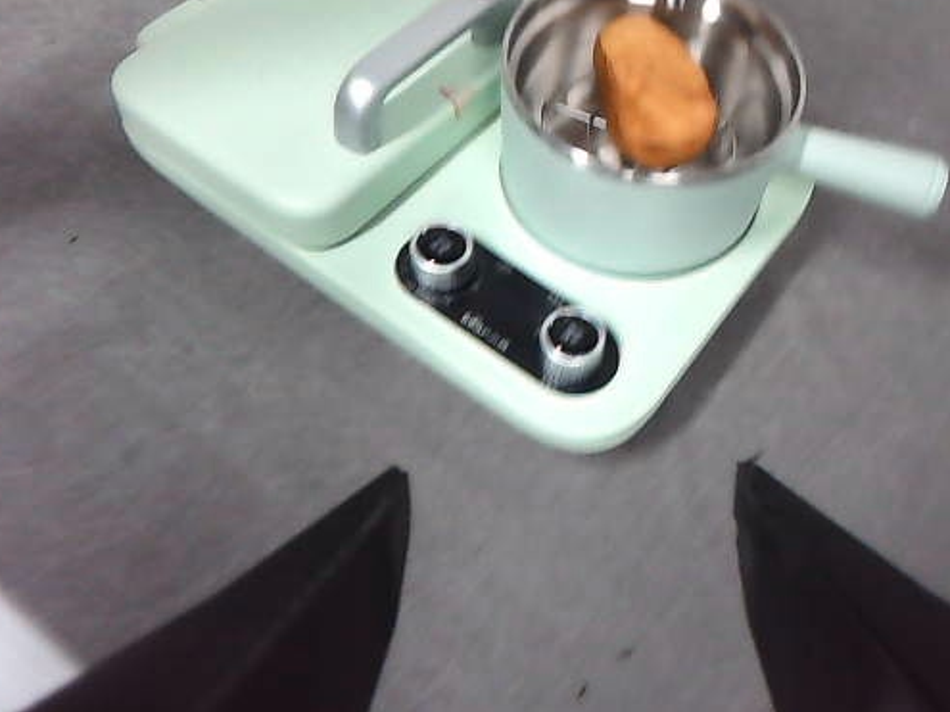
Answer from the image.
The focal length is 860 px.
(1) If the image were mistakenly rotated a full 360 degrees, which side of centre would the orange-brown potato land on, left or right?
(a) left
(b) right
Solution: b
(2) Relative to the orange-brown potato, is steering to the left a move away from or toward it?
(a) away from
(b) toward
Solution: a
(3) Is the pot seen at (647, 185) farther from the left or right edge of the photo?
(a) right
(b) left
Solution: b
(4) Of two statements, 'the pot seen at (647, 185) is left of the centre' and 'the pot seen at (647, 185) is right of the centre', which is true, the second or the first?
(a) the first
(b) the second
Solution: b
